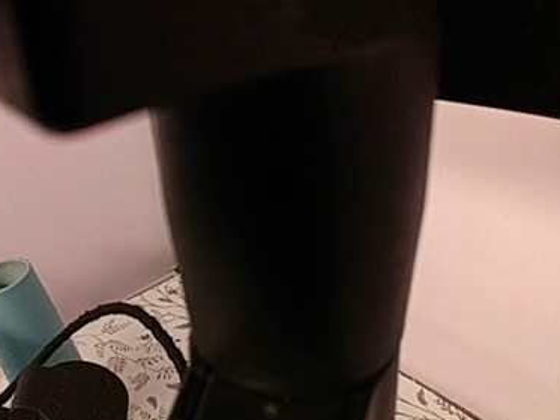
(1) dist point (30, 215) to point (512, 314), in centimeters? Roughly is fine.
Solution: Approximately 66 cm.
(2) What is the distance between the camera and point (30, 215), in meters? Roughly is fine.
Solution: I'd say 0.71 m.
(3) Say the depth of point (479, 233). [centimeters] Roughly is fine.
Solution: 44 cm from the camera.
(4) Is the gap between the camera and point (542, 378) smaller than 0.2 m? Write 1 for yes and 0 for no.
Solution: 0
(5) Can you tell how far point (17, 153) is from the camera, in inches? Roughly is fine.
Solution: The camera is 26 in from point (17, 153).
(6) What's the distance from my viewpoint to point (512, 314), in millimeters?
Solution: Estimated at 438 mm.
